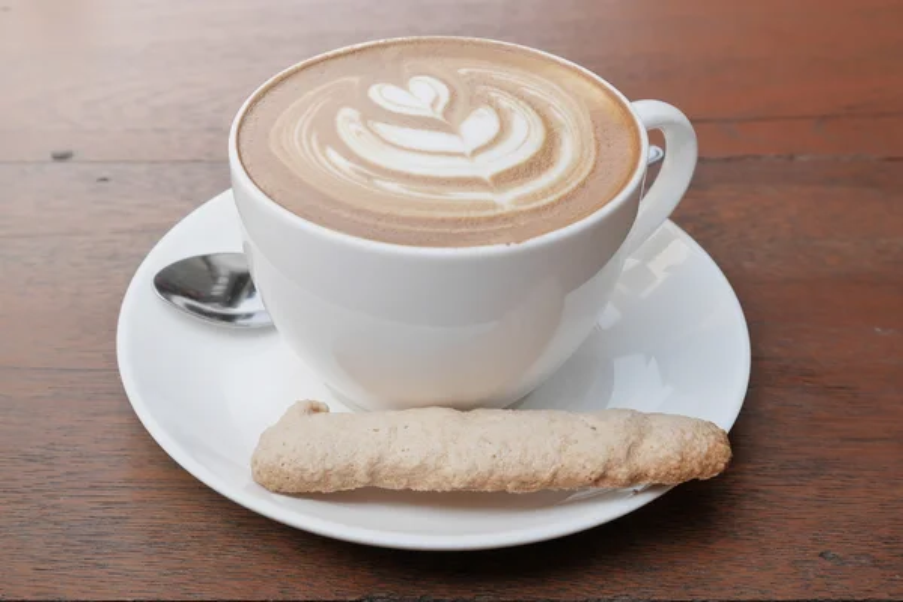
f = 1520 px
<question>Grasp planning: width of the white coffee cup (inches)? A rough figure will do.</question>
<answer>Maybe 4 inches.</answer>
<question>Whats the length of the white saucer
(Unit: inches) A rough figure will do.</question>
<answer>It comes to about 6 inches.</answer>
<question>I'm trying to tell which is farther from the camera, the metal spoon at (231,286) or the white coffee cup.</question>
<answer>The metal spoon is further away.</answer>
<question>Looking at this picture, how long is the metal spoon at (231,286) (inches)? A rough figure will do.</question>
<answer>It's about 5 inches long.</answer>
